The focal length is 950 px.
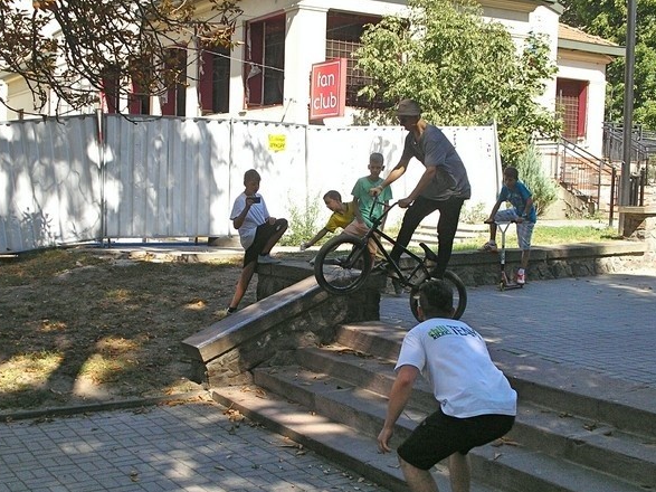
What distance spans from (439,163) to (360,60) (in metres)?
12.7

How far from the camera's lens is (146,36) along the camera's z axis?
30.7 feet

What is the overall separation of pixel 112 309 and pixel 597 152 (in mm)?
24069

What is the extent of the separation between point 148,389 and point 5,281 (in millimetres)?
4446

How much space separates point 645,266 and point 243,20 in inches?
505

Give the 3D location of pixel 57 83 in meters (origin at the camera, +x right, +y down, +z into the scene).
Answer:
(-2.52, -1.52, 8.82)

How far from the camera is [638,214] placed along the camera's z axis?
13944 mm

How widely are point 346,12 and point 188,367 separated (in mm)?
15135

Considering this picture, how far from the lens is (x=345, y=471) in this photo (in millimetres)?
6420

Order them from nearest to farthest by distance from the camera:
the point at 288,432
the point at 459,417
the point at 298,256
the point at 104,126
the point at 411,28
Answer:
the point at 459,417 < the point at 288,432 < the point at 298,256 < the point at 104,126 < the point at 411,28

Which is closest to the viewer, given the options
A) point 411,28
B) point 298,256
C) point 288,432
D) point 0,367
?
point 288,432

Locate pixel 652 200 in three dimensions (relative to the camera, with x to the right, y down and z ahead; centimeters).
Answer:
(799, -111, 2363)

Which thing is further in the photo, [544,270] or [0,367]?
[544,270]

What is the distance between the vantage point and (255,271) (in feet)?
32.5

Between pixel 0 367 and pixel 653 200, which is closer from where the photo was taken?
pixel 0 367

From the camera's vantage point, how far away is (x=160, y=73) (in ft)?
30.7

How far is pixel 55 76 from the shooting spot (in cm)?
959

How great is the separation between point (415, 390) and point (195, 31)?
4200 mm

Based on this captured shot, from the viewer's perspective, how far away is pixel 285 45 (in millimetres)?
22068

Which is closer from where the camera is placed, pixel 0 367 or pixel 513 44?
pixel 0 367

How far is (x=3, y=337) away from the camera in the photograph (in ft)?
30.8

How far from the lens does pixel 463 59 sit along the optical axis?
20604 millimetres

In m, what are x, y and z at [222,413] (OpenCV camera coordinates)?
(-0.88, 1.39, 7.87)
